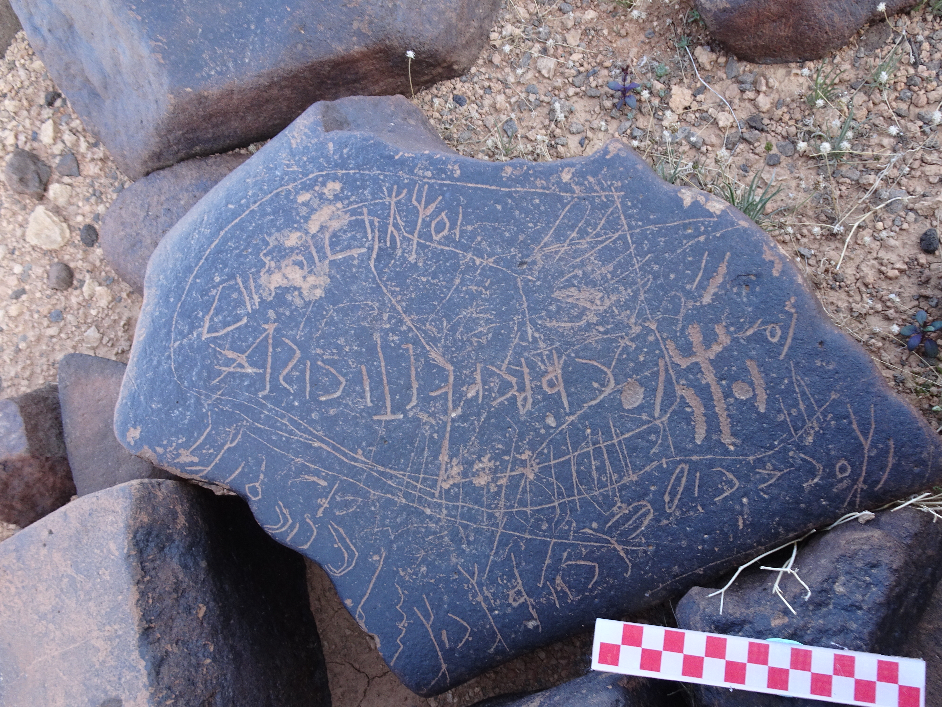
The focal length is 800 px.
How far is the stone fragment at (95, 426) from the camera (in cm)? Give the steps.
Edge pixels: (71, 353), (94, 492)
Real span ≈ 8.7 cm
Span in the image = √((94 − 71)² + (492 − 353)²) = 141 px
Distance = focal length × real span / span in the image = 800 × 8.7 / 141 = 49.4 cm
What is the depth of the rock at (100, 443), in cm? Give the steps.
Edge pixels: (76, 353), (99, 490)
Real span ≈ 8.5 cm
Span in the image = √((99 − 76)² + (490 − 353)²) = 139 px
Distance = focal length × real span / span in the image = 800 × 8.5 / 139 = 48.9 cm
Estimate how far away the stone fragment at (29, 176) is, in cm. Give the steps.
Edge pixels: (5, 164), (47, 182)
Real span ≈ 3.3 cm
Span in the image = √((47 − 5)² + (182 − 164)²) = 46 px
Distance = focal length × real span / span in the image = 800 × 3.3 / 46 = 57.4 cm
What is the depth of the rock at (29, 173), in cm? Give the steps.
Edge pixels: (5, 163), (48, 181)
Real span ≈ 3.3 cm
Span in the image = √((48 − 5)² + (181 − 163)²) = 47 px
Distance = focal length × real span / span in the image = 800 × 3.3 / 47 = 56.2 cm
